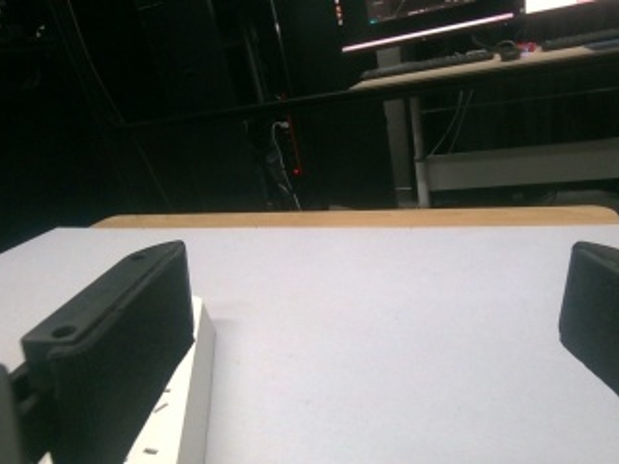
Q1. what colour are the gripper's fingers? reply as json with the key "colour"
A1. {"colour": "black"}

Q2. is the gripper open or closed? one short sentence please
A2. the gripper is open.

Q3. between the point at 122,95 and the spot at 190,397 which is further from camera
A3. The point at 122,95.

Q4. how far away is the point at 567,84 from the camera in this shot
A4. 1.81 m.

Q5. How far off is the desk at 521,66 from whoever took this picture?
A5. 0.97 m.

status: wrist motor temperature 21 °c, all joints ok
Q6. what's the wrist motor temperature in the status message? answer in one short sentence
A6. the wrist motor temperature is 21 °c.

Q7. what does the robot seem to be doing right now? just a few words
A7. reaching toward a white box-like object

